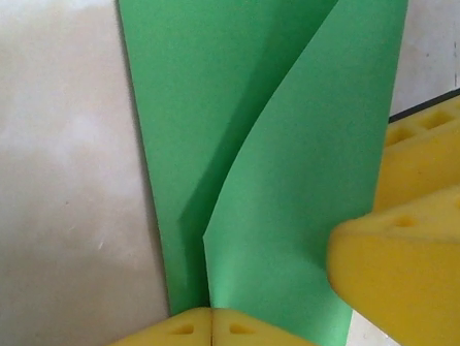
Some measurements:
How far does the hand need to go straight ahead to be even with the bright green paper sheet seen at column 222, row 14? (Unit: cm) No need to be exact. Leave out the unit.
3

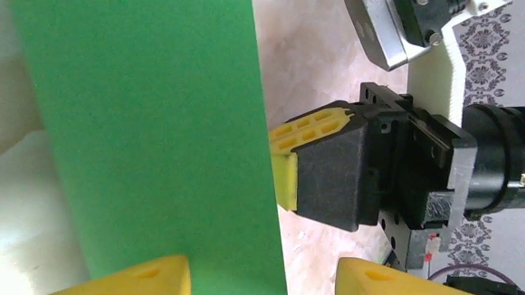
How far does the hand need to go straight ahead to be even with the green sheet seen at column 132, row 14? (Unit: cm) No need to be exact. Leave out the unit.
2

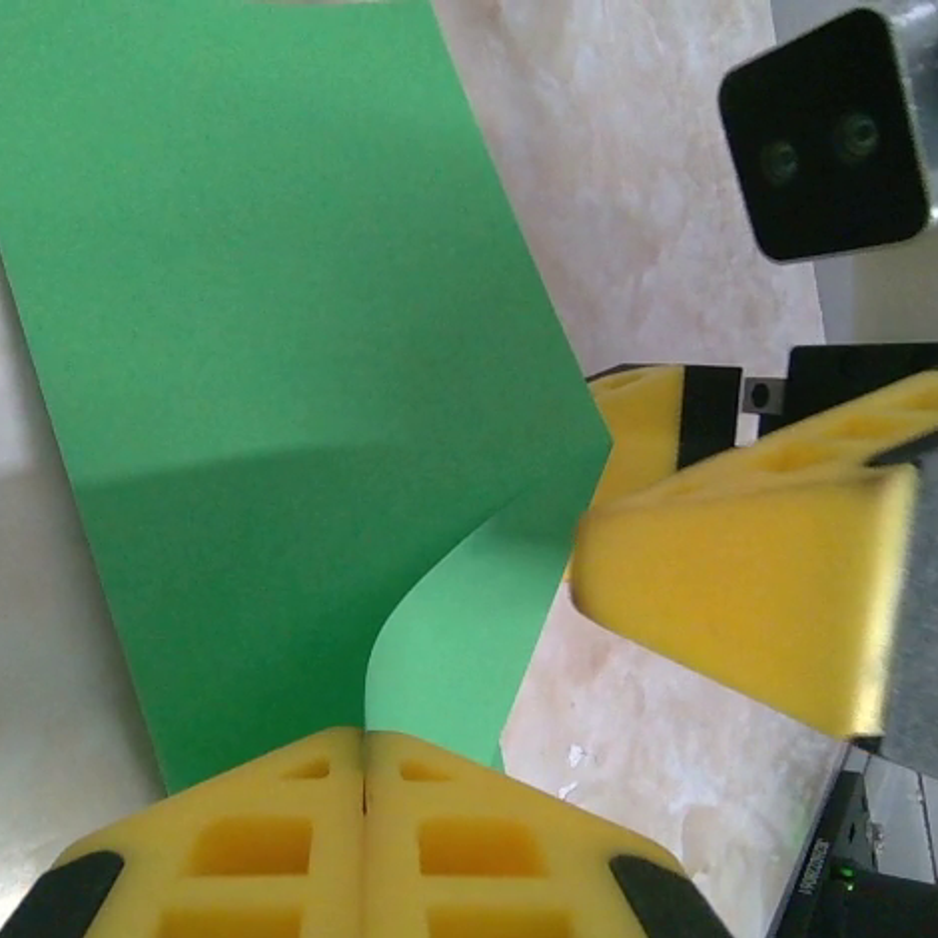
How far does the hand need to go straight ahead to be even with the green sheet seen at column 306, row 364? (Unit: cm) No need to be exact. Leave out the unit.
6

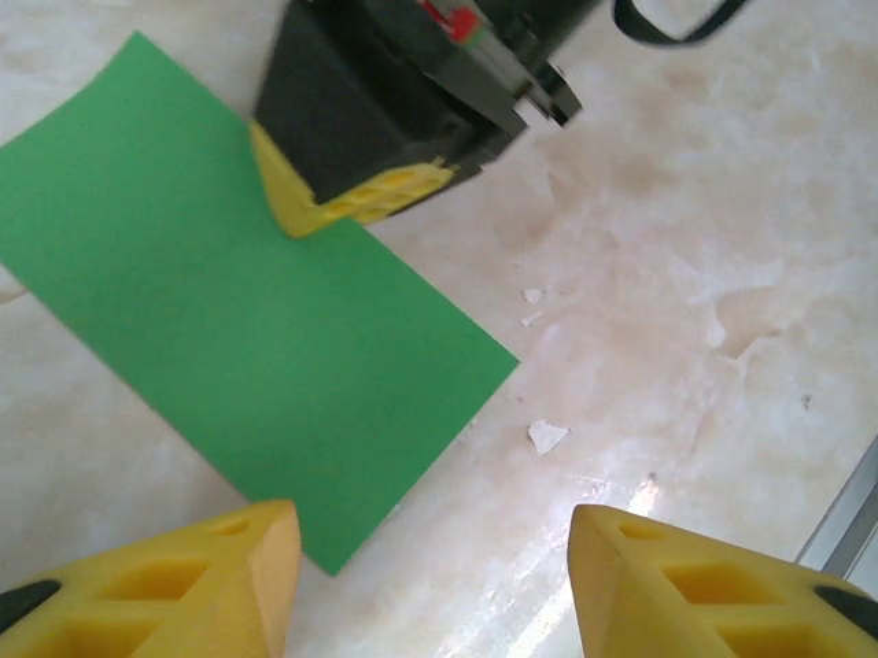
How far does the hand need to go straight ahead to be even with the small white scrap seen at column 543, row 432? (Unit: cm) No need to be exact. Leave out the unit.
10

